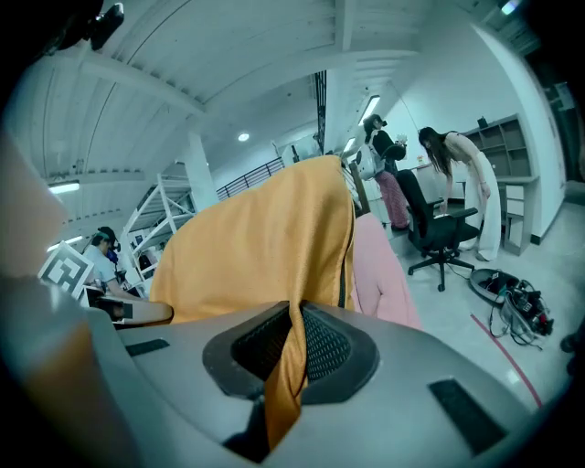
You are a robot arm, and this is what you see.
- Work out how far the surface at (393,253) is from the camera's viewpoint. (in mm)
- about 406 mm
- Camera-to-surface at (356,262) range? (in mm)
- about 508 mm
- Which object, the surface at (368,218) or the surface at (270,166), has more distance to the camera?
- the surface at (270,166)
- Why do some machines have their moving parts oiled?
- Oil reduces friction and wear between parts that rub together.
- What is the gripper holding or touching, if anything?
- A piece of orange-yellow fabric.
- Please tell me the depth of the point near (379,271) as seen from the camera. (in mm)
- about 405 mm
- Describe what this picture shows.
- A fisheye view of a large white indoor workspace, with orange-yellow fabric in the foreground and, behind it, several people, a black office chair, desks and some gear on the floor.
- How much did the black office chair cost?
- Can't tell from the photo.
